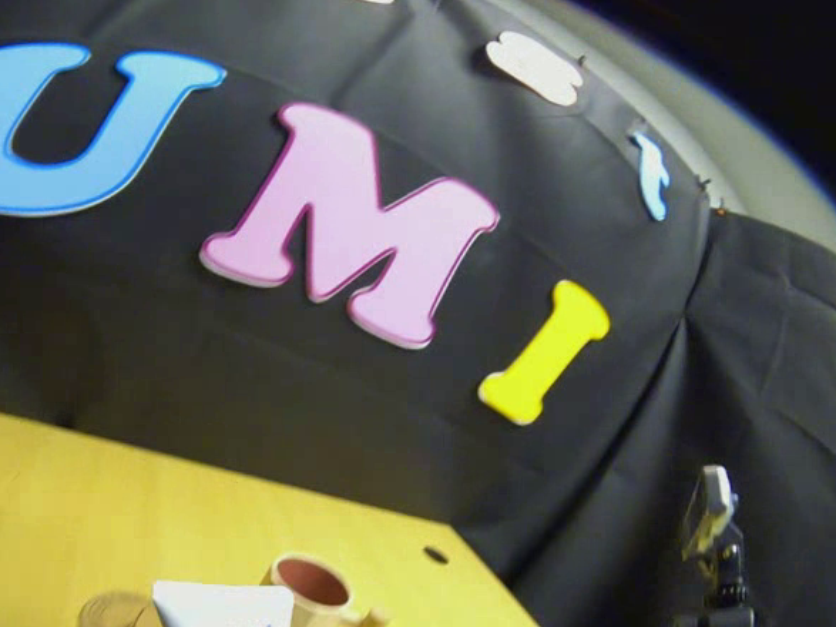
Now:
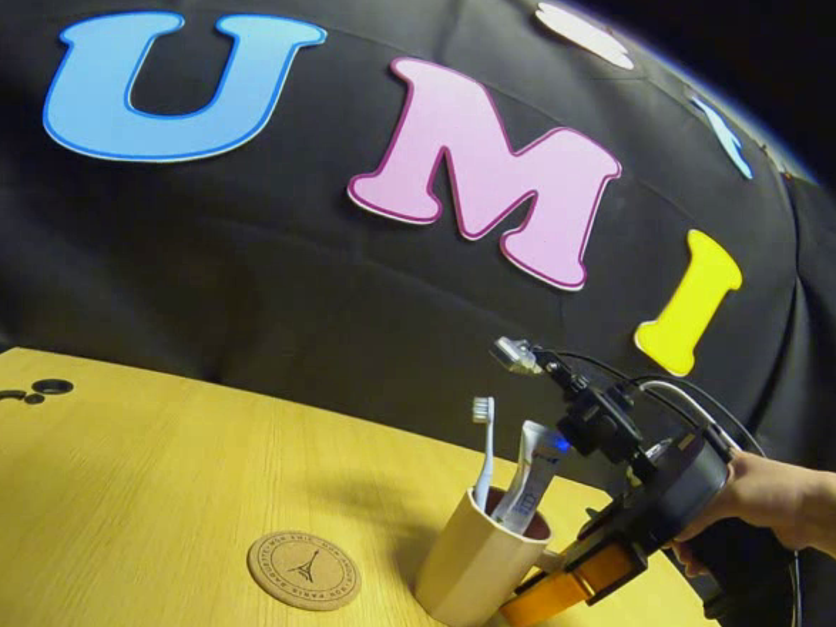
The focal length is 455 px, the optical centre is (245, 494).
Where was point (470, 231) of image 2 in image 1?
[318, 292]
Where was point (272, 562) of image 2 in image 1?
[101, 621]
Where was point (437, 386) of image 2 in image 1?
[275, 436]
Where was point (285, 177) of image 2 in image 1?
[146, 232]
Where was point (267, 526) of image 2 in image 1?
[100, 585]
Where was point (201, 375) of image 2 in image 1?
[54, 420]
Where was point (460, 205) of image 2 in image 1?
[312, 266]
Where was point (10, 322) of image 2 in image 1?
out of view
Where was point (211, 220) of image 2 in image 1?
[69, 274]
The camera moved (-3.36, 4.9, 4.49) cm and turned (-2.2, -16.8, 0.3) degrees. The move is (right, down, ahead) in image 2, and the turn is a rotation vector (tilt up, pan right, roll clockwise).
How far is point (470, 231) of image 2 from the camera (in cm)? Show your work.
Same point in image 1: (318, 292)
Lens distortion: too large to triangulate
Depth by eye ≈ 42.9 cm
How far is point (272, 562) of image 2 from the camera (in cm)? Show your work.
Same point in image 1: (101, 621)
Lens distortion: too large to triangulate
Depth by eye ≈ 34.0 cm
